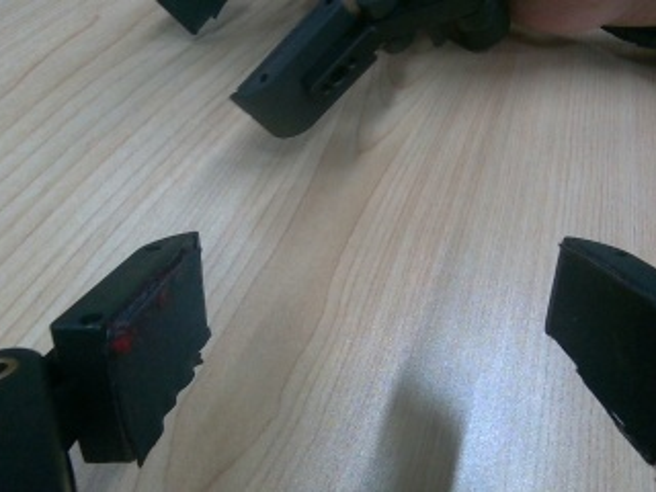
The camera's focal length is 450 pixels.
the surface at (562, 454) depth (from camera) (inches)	4.6
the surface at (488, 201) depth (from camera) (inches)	6.5
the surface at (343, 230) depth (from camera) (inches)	5.9
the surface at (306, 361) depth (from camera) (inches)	4.8
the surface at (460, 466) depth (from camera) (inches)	4.4
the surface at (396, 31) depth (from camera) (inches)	4.8
